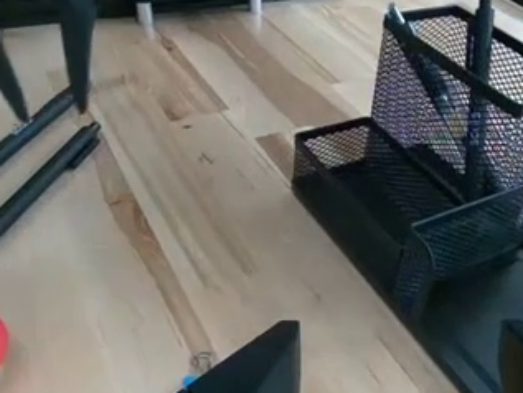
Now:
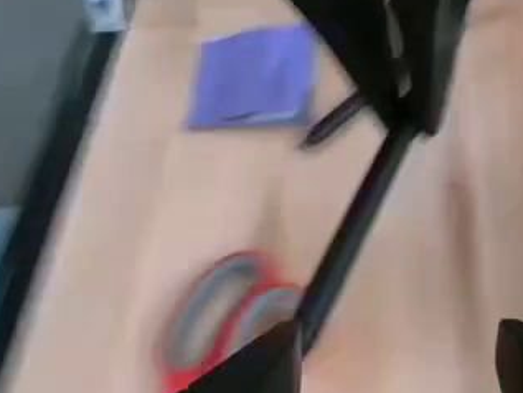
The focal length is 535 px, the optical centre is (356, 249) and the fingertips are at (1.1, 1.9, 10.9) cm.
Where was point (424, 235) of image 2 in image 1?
[101, 242]
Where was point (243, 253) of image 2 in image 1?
out of view
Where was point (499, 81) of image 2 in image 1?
[138, 120]
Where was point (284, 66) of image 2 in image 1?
out of view
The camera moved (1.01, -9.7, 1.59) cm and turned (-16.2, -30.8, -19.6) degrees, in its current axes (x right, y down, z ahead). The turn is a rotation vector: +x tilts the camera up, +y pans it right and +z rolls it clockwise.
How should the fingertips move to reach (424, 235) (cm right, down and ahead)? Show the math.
Match in image 1: (101, 242)
Lens distortion: small
Without the rotation = (101, 242) rotated by (16.2, 30.8, 19.6) degrees = (439, 58)
Disparity in y = 58 - 235 = -177 px
Pixels from centre = 58 - 249 = -191 px
Depth = (focal length · move down - pixels from centre · move ahead) / disparity = (535 · (-9.7) - (-191) · 1.59) / (-177) = (-5189.5 - (-303.69)) / (-177) = -4885.81 / (-177) = 27.6 cm
Right of the camera = (x - centre x) · depth / focal length = (424 - 356) · 27.6 / 535 = 3.5 cm
Down from the camera = (y - centre y) · depth / focal length = (235 - 249) · 27.6 / 535 = -0.7 cm
From the fingertips = (right, down, depth) - fingertips = (3.5, -0.7, 27.6) - (1.1, 1.9, 10.9) = (2.4, -2.6, 16.7) cm
Would the fingertips close on that exact spot? no
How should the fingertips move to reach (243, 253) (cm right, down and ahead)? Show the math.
Match in image 1: out of view, so can't triangulate
Estimated depth ≈ 26.8 cm
Right of the camera = (x - centre x) · depth / focal length = (243 - 356) · 26.8 / 535 = -5.7 cm
Down from the camera = (y - centre y) · depth / focal length = (253 - 249) · 26.8 / 535 = 0.2 cm
From the fingertips = (right, down, depth) - fingertips = (-5.7, 0.2, 26.8) - (1.1, 1.9, 10.9) = (-6.8, -1.7, 15.9) cm
Would the fingertips close on that exact spot? no
